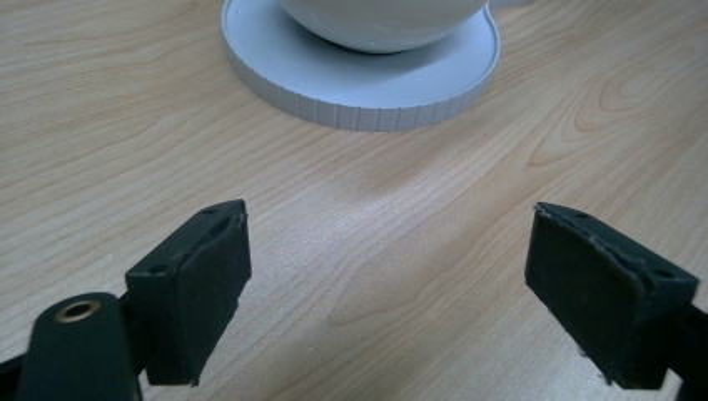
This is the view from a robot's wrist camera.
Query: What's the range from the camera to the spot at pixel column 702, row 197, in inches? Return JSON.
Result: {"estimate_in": 7.2}
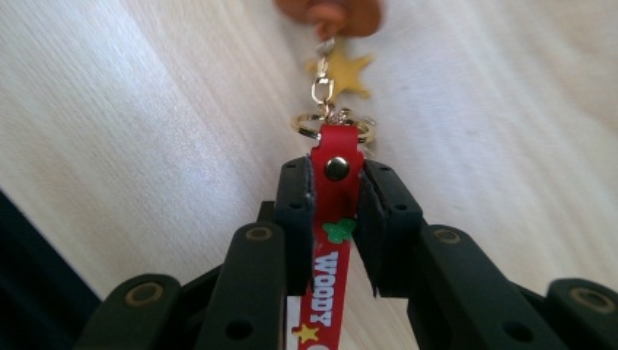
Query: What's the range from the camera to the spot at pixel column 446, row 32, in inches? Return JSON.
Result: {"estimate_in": 5.6}
